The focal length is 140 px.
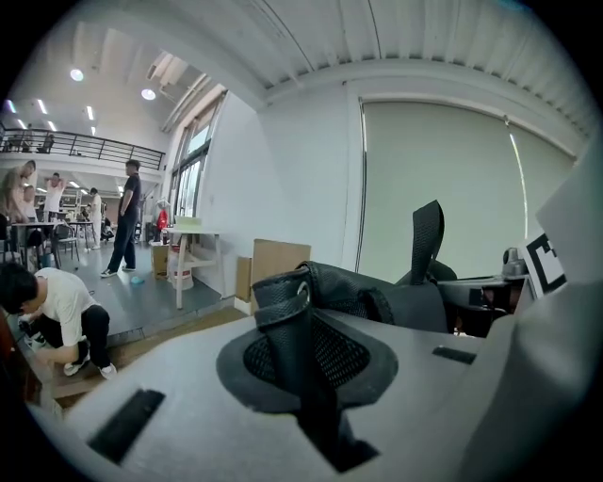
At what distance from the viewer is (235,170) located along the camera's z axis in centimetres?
160.4

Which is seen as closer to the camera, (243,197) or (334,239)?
(334,239)

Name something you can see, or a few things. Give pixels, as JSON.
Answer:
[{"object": "black webbing strap", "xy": [288, 324]}]

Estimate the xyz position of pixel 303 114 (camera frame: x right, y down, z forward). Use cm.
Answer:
(1.5, -129.9, 116.5)

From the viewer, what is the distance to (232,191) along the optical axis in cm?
161.9

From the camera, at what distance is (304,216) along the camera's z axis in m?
1.196

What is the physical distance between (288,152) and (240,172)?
0.687 metres

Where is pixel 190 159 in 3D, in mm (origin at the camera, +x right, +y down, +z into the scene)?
(-2893, -2136, 2833)

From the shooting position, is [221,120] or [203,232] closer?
[203,232]

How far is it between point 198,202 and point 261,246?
226.6 cm

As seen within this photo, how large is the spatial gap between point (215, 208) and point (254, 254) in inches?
40.82

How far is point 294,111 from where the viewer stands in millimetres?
1211

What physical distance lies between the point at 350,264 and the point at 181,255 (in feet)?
4.656

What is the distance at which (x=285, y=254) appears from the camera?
1.256 metres

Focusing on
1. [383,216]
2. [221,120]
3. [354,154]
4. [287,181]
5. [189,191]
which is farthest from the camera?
[189,191]

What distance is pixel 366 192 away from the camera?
1146mm

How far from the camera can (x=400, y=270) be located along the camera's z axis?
1.044 metres

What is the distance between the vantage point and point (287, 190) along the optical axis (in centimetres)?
126.4
